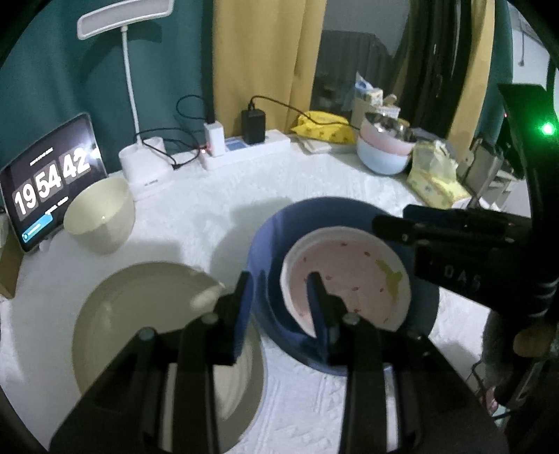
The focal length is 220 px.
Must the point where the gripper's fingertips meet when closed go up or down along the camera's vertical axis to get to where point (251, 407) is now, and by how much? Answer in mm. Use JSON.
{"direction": "down", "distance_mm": 110}

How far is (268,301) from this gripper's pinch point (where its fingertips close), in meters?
0.06

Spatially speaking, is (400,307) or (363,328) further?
(400,307)

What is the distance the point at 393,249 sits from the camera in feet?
0.66

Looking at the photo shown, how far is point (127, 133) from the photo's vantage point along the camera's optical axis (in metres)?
0.32

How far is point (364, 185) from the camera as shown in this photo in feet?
1.24

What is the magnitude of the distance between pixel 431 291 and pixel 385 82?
50.48 inches

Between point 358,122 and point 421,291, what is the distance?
0.46 meters

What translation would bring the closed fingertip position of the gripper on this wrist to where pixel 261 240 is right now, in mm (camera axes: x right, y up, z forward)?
(-13, 22, 51)

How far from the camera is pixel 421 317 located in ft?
0.47

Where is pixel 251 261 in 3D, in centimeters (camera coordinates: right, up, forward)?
(-2.0, -2.7, 16.4)

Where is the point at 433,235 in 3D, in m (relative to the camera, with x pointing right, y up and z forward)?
(0.089, -0.005, 0.100)

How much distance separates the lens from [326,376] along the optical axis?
0.17m

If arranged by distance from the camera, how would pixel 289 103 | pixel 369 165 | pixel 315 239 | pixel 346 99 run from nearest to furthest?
1. pixel 315 239
2. pixel 369 165
3. pixel 289 103
4. pixel 346 99

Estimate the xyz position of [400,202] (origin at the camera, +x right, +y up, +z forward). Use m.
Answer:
(0.227, 0.042, 0.348)

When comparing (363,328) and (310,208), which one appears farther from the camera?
(310,208)

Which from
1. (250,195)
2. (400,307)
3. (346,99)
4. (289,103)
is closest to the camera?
(400,307)

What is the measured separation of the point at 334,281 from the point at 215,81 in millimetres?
398

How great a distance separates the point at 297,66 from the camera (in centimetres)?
36.2

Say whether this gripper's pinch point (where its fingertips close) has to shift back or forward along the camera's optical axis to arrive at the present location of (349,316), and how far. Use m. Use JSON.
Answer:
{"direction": "back", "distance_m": 0.053}

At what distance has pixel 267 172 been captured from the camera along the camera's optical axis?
38.8 centimetres

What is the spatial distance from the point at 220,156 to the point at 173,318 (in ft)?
0.98

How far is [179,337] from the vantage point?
0.07 meters

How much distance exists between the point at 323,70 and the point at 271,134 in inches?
17.90

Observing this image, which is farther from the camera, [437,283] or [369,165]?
[369,165]

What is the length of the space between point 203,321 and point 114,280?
17.5cm

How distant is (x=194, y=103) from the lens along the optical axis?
37.3cm
